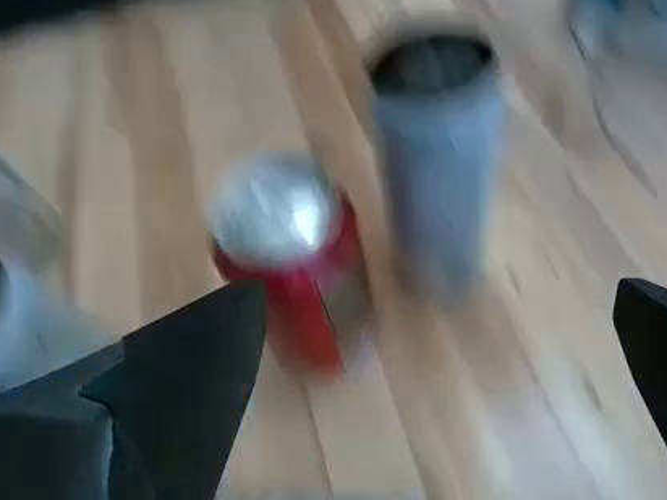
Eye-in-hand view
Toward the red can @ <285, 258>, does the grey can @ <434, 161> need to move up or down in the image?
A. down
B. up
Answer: A.
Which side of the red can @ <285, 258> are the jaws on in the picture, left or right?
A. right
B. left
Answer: A.
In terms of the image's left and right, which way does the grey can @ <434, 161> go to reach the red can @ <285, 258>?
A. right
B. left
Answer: B.
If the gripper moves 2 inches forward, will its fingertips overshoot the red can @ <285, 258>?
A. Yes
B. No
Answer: B.
